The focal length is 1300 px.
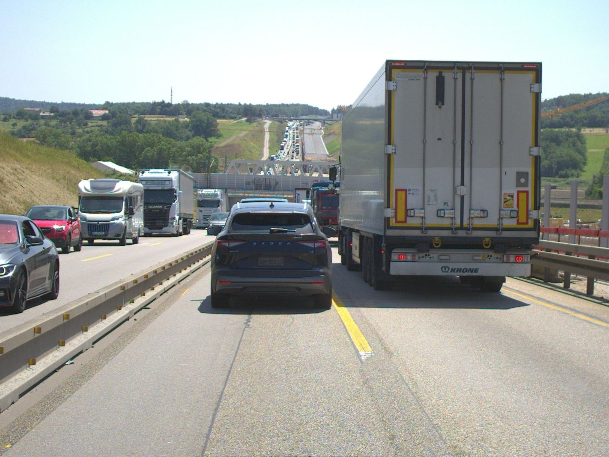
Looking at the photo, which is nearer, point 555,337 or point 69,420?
point 69,420

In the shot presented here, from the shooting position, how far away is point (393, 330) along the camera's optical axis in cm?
1632

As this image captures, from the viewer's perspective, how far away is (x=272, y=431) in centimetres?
888

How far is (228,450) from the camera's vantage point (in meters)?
8.15

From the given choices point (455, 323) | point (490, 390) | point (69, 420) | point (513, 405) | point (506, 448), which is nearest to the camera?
point (506, 448)

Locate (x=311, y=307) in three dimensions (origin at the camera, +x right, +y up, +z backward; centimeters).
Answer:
(11, -120, -1995)

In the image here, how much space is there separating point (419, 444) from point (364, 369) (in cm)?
382

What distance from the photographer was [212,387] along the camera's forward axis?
10989 millimetres

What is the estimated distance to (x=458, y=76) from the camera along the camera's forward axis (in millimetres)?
21141

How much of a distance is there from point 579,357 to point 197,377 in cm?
445

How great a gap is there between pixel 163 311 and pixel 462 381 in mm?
8152

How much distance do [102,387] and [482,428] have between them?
11.5 ft

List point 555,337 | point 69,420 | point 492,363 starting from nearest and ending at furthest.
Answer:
point 69,420 → point 492,363 → point 555,337

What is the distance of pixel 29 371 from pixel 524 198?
12.3 m

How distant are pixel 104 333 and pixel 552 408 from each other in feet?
19.4

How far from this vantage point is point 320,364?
41.6 ft

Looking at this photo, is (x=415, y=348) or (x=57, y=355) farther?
(x=415, y=348)

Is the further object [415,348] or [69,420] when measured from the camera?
[415,348]

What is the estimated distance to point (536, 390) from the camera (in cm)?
1095

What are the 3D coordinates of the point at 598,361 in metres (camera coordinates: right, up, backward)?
(2.95, -1.33, -13.13)

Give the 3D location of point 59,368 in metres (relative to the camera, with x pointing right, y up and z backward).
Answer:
(-2.14, -1.22, -11.43)

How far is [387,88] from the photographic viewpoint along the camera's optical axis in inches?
944

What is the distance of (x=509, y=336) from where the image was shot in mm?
15695
